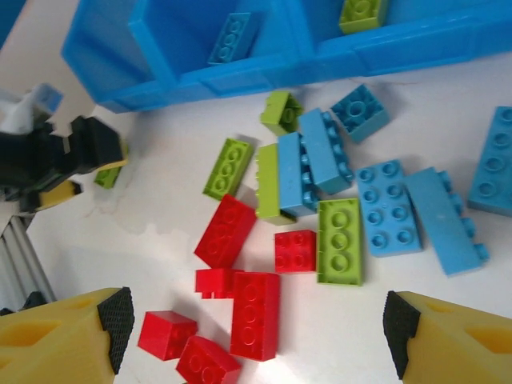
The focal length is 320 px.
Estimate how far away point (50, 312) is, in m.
0.07
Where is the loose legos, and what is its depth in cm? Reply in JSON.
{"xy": [320, 199], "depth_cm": 26.0}
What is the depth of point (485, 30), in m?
0.18
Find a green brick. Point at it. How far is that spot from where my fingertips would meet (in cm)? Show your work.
Where the fingertips would meet: pixel (258, 304), depth: about 9.4 cm
Green brick: pixel (360, 12), depth: about 26.5 cm
Ahead = object depth - fingertip depth = 26.5 - 9.4 = 17.1 cm
Right of the fingertips: about 8.9 cm
Down from the fingertips: about -18.6 cm
Total distance = sqrt(ahead^2 + right^2 + down^2) = sqrt(17.1^2 + 8.9^2 + (-18.6)^2) = 26.8 cm
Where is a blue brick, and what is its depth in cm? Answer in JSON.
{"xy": [232, 36], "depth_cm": 34.4}
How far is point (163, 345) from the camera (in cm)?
27.1
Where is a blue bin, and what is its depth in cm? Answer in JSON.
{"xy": [241, 76], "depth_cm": 28.8}
